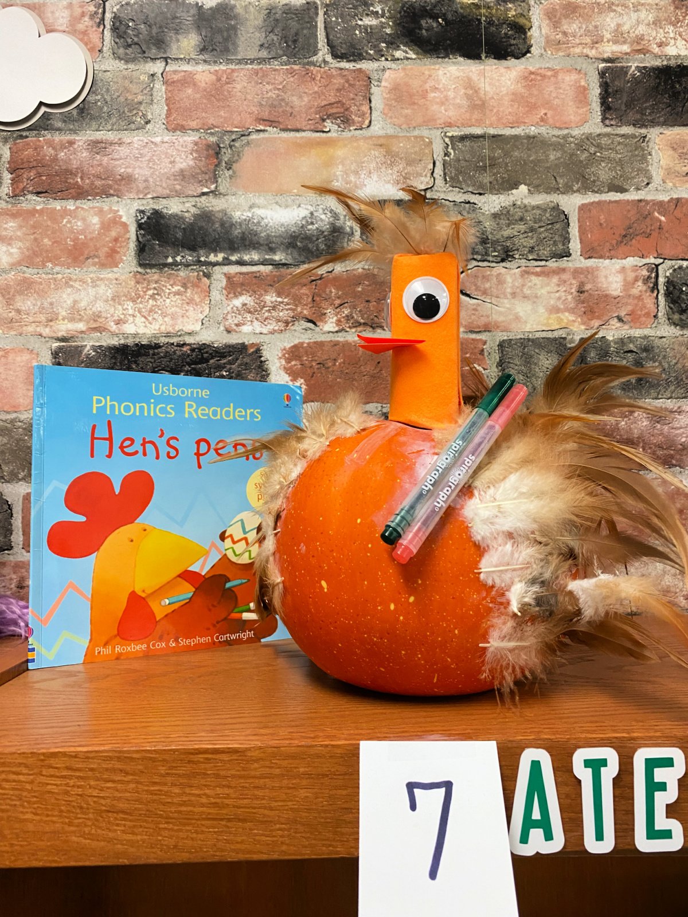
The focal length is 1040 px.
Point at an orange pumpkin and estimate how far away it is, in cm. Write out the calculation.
Position in the image: (367, 580)
Edges: (330, 443), (427, 692)
Apparent span = sqrt((427 - 330)**2 + (692 - 443)**2) = 267 px
True span ~ 16.4 cm
Depth = focal length * true span / apparent span = 1040 * 16.4 / 267 = 63.9 cm
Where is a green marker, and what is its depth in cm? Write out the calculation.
Position in the image: (446, 461)
Edges: (385, 543), (510, 374)
Apparent span = sqrt((510 - 385)**2 + (543 - 374)**2) = 210 px
True span ~ 12.7 cm
Depth = focal length * true span / apparent span = 1040 * 12.7 / 210 = 62.9 cm
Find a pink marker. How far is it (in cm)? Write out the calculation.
Position in the image: (460, 475)
Edges: (397, 559), (524, 385)
Apparent span = sqrt((524 - 397)**2 + (559 - 385)**2) = 215 px
True span ~ 13.1 cm
Depth = focal length * true span / apparent span = 1040 * 13.1 / 215 = 63.4 cm
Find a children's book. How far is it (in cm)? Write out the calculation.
Position in the image: (147, 512)
Edges: (111, 658), (177, 377)
Apparent span = sqrt((177 - 111)**2 + (658 - 377)**2) = 289 px
True span ~ 22.6 cm
Depth = focal length * true span / apparent span = 1040 * 22.6 / 289 = 81.3 cm
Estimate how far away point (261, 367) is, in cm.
96.0
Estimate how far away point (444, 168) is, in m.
0.957
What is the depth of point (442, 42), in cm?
95.6
